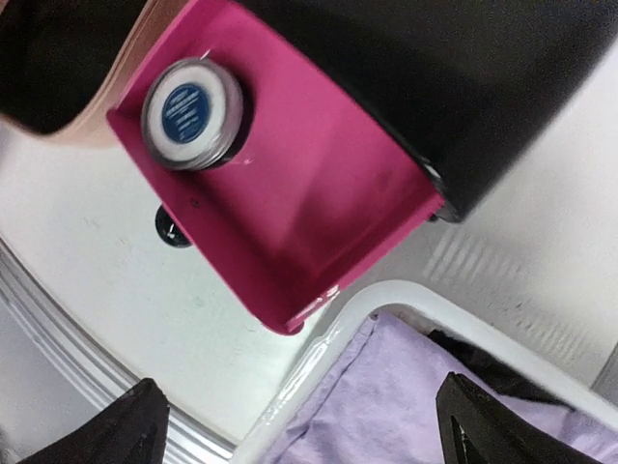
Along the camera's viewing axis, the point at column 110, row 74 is 8.5 in out.
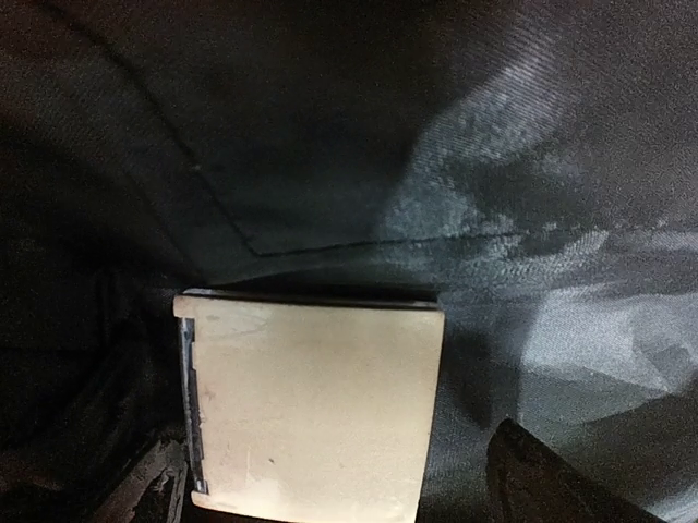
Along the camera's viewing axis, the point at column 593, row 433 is 3.6 in out.
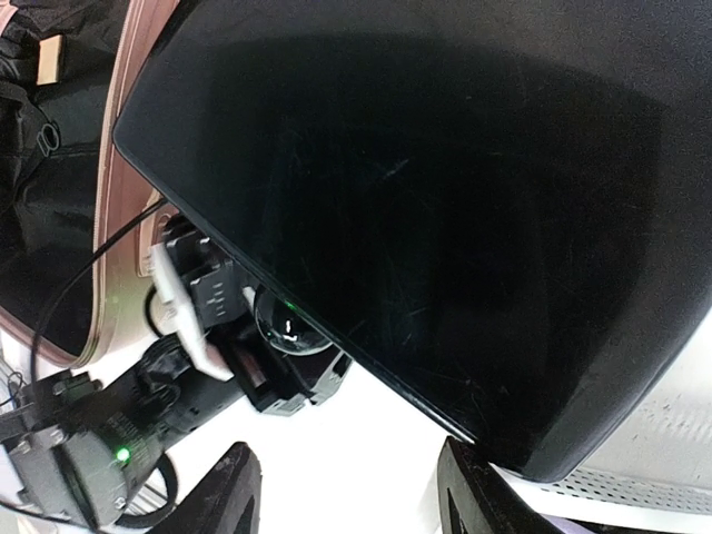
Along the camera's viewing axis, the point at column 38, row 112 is 14.2 in out.
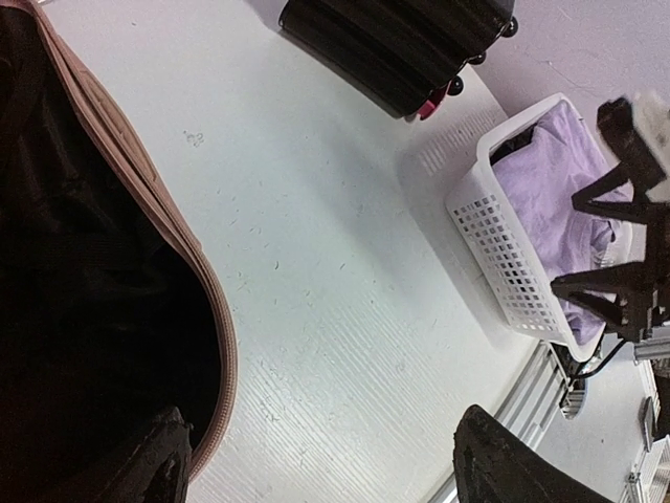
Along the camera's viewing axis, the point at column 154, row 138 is 11.2 in out.
